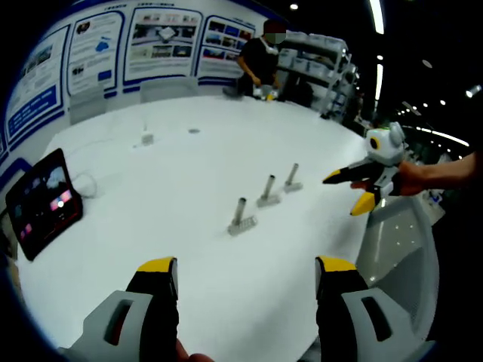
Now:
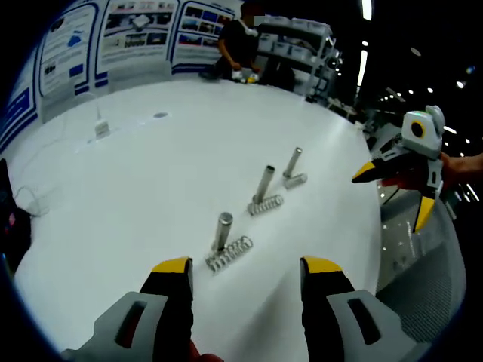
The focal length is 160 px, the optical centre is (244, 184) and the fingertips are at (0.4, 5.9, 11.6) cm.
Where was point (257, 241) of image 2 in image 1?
[261, 222]
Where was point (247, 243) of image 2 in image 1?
[254, 222]
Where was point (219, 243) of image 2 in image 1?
[237, 219]
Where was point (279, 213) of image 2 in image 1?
[279, 208]
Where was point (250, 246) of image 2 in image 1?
[256, 224]
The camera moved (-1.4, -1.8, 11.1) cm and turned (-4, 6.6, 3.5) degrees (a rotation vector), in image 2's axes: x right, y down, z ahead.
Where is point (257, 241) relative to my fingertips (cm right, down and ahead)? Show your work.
In image 1: (261, 222)
Lens distortion: small
Without the rotation = (261, 222) rotated by (4, -6.6, -3.5) degrees = (244, 210)
Shift in y = 210 - 241 = -31 px
Pixels from centre = 210 - 184 = 26 px
Depth = (focal length * move down - pixels from centre * move ahead) / shift = (160 * (-1.8) - 26 * 11.1) / (-31) = (-288 - 288.6) / (-31) = -576.6 / (-31) = 18.6 cm
Right of the camera: about 1.7 cm
Down from the camera: about 7.0 cm
Offset = (right, down, depth) - fingertips = (1.7, 7.0, 18.6) - (0.4, 5.9, 11.6) = (1.3, 1.1, 7.0) cm
Would the fingertips close on that exact spot? no
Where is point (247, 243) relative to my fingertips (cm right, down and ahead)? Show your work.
In image 1: (254, 222)
Lens distortion: small
Without the rotation = (254, 222) rotated by (4, -6.6, -3.5) degrees = (237, 210)
Shift in y = 210 - 243 = -33 px
Pixels from centre = 210 - 184 = 26 px
Depth = (focal length * move down - pixels from centre * move ahead) / shift = (160 * (-1.8) - 26 * 11.1) / (-33) = (-288 - 288.6) / (-33) = -576.6 / (-33) = 17.5 cm
Right of the camera: about 0.4 cm
Down from the camera: about 6.8 cm
Offset = (right, down, depth) - fingertips = (0.4, 6.8, 17.5) - (0.4, 5.9, 11.6) = (0.0, 0.9, 5.9) cm
Would the fingertips close on that exact spot? no
